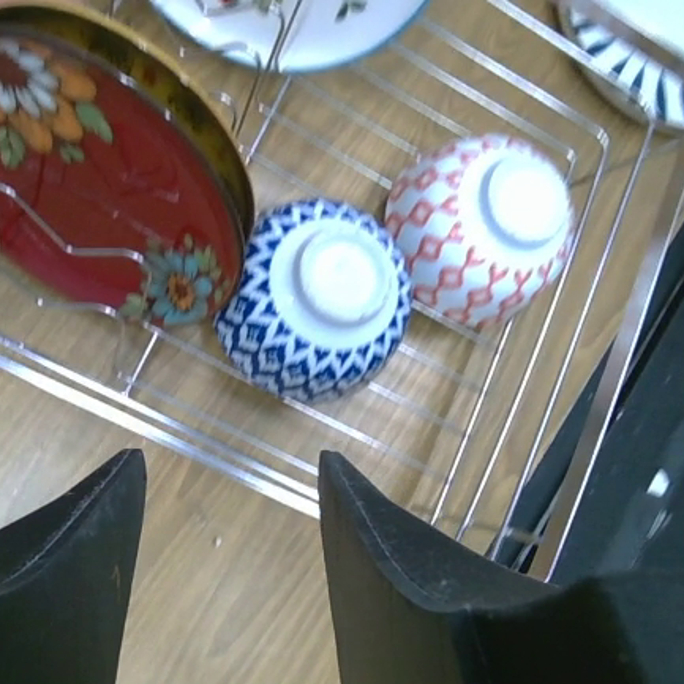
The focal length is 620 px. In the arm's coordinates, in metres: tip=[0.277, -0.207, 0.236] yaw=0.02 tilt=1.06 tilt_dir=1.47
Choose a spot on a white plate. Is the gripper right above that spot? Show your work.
White plate: at (335, 32)
Where the gripper would land: (169, 483)
Error right in the picture ≈ 0.082 m
Error up in the picture ≈ 0.247 m
Picture right, in the arm's axes = (cos(yaw), sin(yaw)) = (cos(0.02), sin(0.02)) = (1.000, 0.020)
Picture up, in the arm's axes = (-sin(yaw), cos(yaw)) = (-0.020, 1.000)
Move = error right * picture right + error up * picture up = 0.082 * (1.000, 0.020) + 0.247 * (-0.020, 1.000) = (0.077, 0.249) m
Target = tip + move = (0.277, -0.207) + (0.077, 0.249) = (0.354, 0.042) m
Distance to move = sqrt(0.077^2 + 0.249^2) = 0.261 m
Lined up (within 0.02 m)? 0.261 >= 0.02, so no
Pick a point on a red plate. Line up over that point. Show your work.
Red plate: at (19, 109)
Where the gripper would land: (169, 483)
Error right in the picture ≈ -0.073 m
Error up in the picture ≈ 0.151 m
Picture right, in the arm's axes = (cos(yaw), sin(yaw)) = (cos(0.02), sin(0.02)) = (1.000, 0.020)
Picture up, in the arm's axes = (-sin(yaw), cos(yaw)) = (-0.020, 1.000)
Move = error right * picture right + error up * picture up = -0.073 * (1.000, 0.020) + 0.151 * (-0.020, 1.000) = (-0.076, 0.150) m
Target = tip + move = (0.277, -0.207) + (-0.076, 0.150) = (0.201, -0.057) m
Distance to move = sqrt((-0.076)^2 + 0.150^2) = 0.168 m
Lined up to begin with (within 0.02 m)? 0.168 >= 0.02, so no
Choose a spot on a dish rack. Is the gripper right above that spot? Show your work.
Dish rack: at (430, 430)
Where the gripper would land: (169, 483)
Error right in the picture ≈ 0.165 m
Error up in the picture ≈ 0.033 m
Picture right, in the arm's axes = (cos(yaw), sin(yaw)) = (cos(0.02), sin(0.02)) = (1.000, 0.020)
Picture up, in the arm's axes = (-sin(yaw), cos(yaw)) = (-0.020, 1.000)
Move = error right * picture right + error up * picture up = 0.165 * (1.000, 0.020) + 0.033 * (-0.020, 1.000) = (0.164, 0.036) m
Target = tip + move = (0.277, -0.207) + (0.164, 0.036) = (0.441, -0.171) m
Distance to move = sqrt(0.164^2 + 0.036^2) = 0.168 m
Lined up (within 0.02 m)? 0.168 >= 0.02, so no
